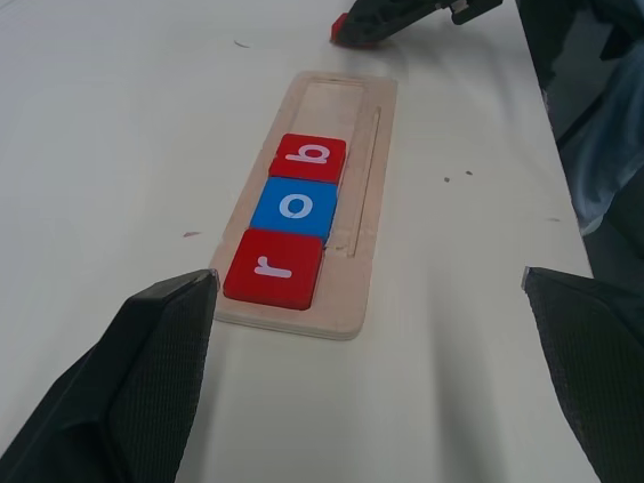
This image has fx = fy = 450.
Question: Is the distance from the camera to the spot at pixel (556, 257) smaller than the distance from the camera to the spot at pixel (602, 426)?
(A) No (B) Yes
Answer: (A) No

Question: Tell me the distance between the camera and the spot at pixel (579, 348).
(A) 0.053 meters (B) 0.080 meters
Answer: (B) 0.080 meters

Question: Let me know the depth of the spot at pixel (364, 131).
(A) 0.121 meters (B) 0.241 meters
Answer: (B) 0.241 meters

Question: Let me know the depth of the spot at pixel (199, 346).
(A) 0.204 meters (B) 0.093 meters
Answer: (B) 0.093 meters

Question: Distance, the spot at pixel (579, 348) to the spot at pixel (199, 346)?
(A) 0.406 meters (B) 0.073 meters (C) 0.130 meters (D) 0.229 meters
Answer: (B) 0.073 meters

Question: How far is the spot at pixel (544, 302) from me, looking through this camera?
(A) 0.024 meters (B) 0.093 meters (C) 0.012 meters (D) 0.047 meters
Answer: (B) 0.093 meters

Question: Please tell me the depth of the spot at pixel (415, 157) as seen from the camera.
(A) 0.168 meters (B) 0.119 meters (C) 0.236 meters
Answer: (C) 0.236 meters

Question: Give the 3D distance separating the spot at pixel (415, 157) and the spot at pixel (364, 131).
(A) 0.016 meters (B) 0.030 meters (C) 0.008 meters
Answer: (B) 0.030 meters

